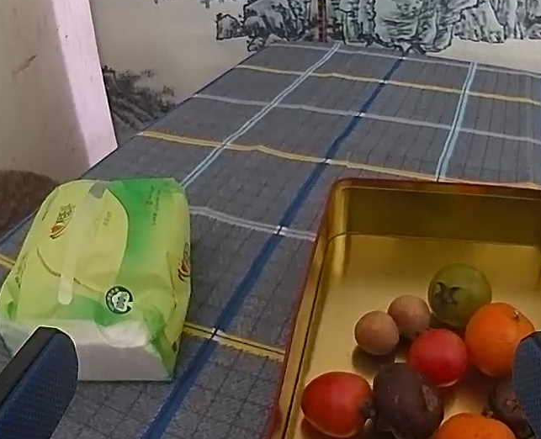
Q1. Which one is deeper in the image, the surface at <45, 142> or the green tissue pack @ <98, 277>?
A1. the surface at <45, 142>

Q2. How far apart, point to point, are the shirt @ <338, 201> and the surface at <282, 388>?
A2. shirt not visible

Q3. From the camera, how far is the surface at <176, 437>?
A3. 9.7 inches

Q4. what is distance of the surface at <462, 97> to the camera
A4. 22.7 inches

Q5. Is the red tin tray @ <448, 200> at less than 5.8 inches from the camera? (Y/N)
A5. N

